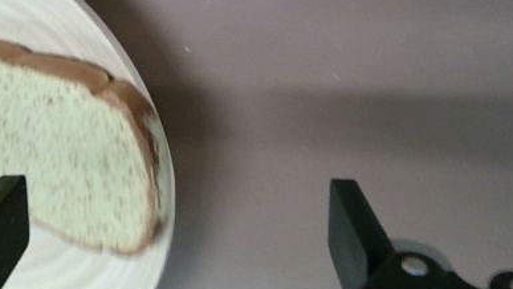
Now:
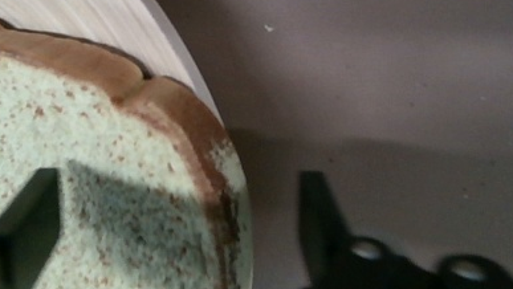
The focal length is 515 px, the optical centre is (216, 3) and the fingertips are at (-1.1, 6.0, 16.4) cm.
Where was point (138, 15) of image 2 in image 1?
[104, 44]
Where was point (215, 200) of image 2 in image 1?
[145, 143]
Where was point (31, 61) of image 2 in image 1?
[45, 72]
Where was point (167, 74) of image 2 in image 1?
[121, 78]
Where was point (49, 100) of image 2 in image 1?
[56, 93]
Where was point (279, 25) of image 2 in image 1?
[192, 47]
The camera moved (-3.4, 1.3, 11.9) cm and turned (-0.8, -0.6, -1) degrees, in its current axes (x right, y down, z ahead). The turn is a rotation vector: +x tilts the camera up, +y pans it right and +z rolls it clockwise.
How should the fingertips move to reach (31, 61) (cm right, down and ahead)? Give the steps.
Same point in image 1: (45, 72)
Lens distortion: small, but the shift is too small to rely on once the turn is undone
Depth ≈ 14.6 cm
Right of the camera = (x - centre x) × depth / focal length = (31 - 216) × 14.6 / 515 = -5.2 cm
Down from the camera = (y - centre y) × depth / focal length = (61 - 3) × 14.6 / 515 = 1.6 cm
From the fingertips = (right, down, depth) - fingertips = (-5.2, 1.6, 14.6) - (-1.1, 6.0, 16.4) = (-4.1, -4.4, -1.8) cm
Would the fingertips close on that exact spot? no
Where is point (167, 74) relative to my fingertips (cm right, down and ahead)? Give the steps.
Same point in image 1: (121, 78)
Lens distortion: too large to triangulate
Depth ≈ 14.6 cm
Right of the camera = (x - centre x) × depth / focal length = (167 - 216) × 14.6 / 515 = -1.4 cm
Down from the camera = (y - centre y) × depth / focal length = (74 - 3) × 14.6 / 515 = 2.0 cm
From the fingertips = (right, down, depth) - fingertips = (-1.4, 2.0, 14.6) - (-1.1, 6.0, 16.4) = (-0.3, -4.0, -1.8) cm
Would the fingertips close on that exact spot? no
